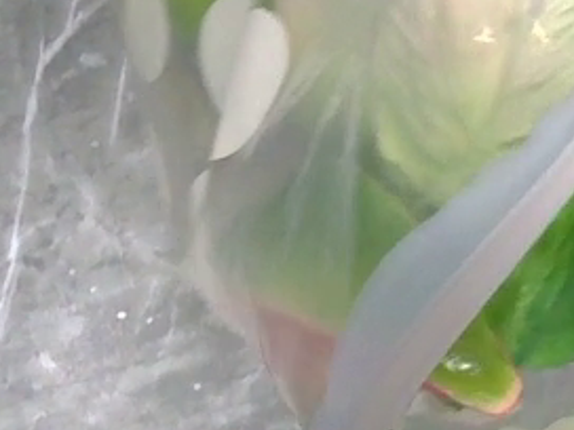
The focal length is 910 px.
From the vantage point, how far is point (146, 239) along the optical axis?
1.219ft

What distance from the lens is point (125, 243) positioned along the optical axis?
14.54 inches

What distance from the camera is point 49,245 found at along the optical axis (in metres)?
0.362

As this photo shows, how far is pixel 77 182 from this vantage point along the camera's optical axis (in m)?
0.361

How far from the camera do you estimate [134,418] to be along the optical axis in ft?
1.255

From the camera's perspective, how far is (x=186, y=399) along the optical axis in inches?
15.22

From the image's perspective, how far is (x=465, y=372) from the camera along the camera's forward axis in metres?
0.182

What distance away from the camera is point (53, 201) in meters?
0.360

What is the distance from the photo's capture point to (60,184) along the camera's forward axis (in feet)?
1.181

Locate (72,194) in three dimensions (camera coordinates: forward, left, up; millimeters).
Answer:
(362, 80, 6)
